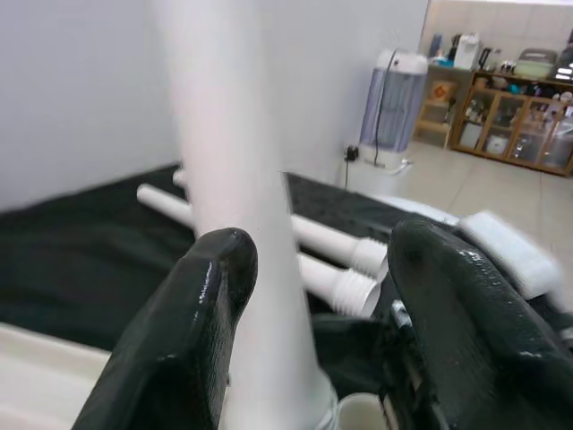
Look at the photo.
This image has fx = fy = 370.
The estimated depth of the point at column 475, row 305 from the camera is 6.3 centimetres.
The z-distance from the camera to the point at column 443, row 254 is 7.7 centimetres.
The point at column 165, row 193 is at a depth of 65.3 centimetres.
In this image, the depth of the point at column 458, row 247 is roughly 7.8 centimetres.
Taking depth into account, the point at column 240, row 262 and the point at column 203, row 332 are 2.7 centimetres apart.
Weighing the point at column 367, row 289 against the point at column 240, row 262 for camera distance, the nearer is the point at column 240, row 262.
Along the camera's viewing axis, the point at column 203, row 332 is 6.1 centimetres out.
